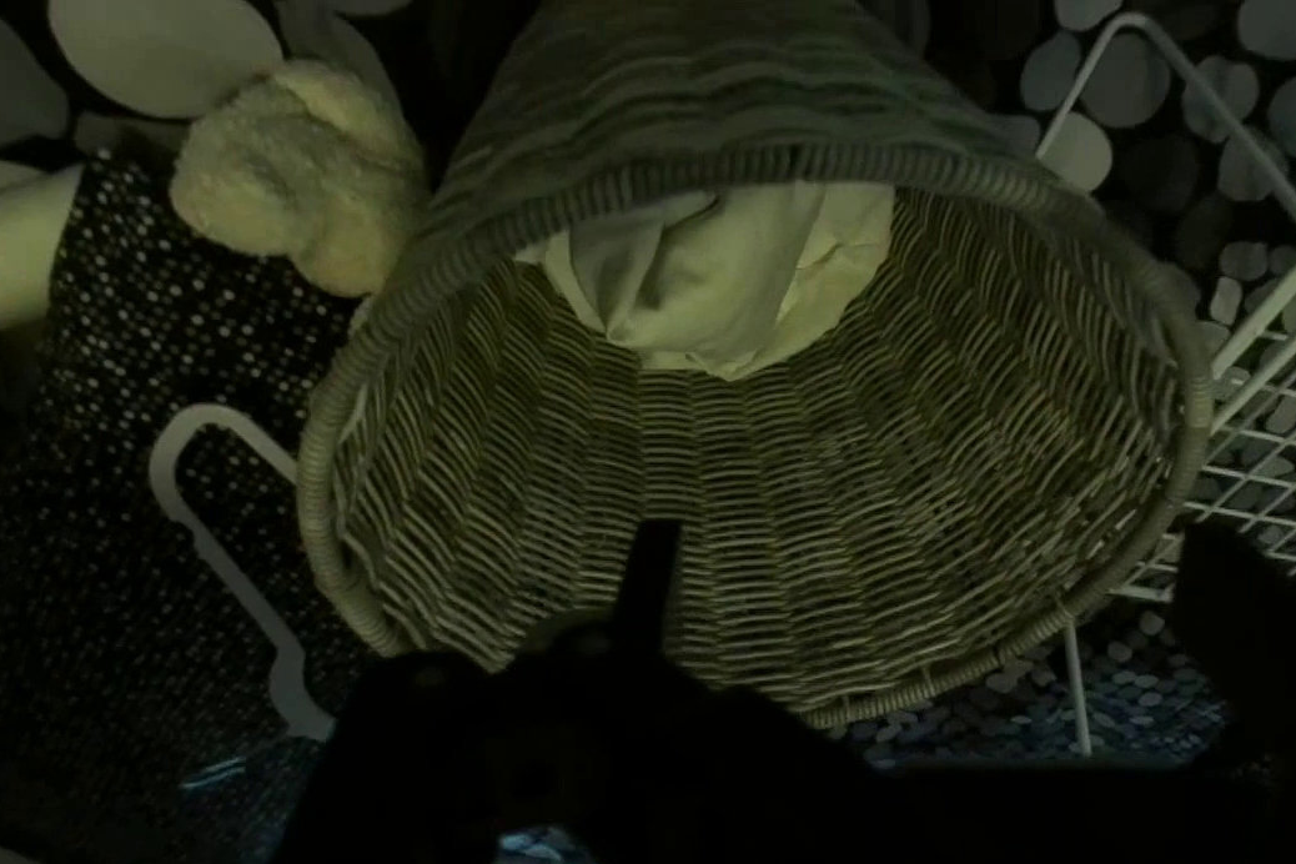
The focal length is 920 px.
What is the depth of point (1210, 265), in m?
0.52
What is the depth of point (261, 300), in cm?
45.1
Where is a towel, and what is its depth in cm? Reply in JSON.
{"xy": [733, 282], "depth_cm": 39.5}
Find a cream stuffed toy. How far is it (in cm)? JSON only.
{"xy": [302, 176], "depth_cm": 41.1}
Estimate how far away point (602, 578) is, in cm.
40.4
